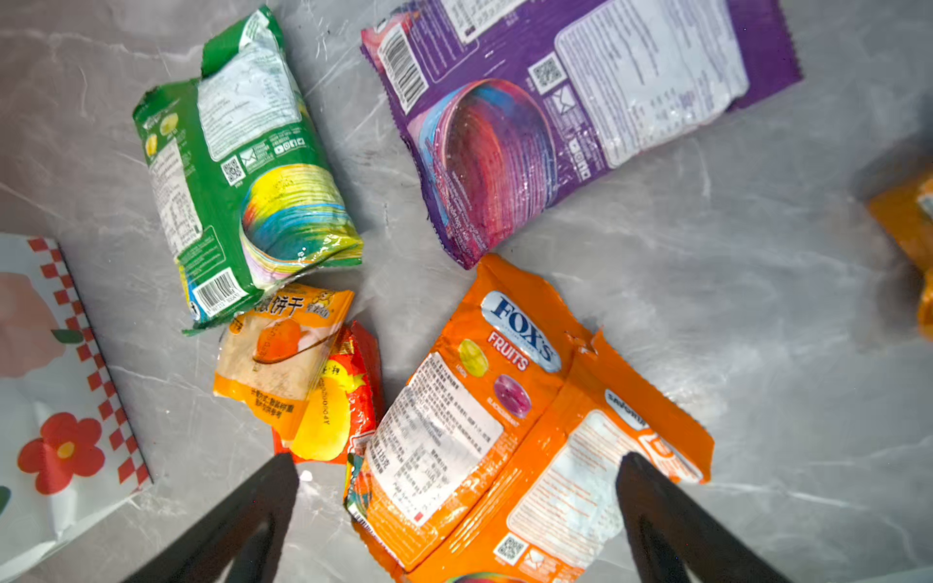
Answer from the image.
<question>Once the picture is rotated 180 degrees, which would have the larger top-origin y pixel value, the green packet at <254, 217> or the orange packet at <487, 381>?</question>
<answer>the green packet</answer>
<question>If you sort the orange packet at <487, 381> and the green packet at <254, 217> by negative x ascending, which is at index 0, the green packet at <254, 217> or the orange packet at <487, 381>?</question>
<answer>the orange packet</answer>
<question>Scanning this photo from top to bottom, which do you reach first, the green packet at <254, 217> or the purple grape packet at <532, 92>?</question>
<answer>the purple grape packet</answer>
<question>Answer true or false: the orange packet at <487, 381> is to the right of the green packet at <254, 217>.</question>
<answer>true</answer>
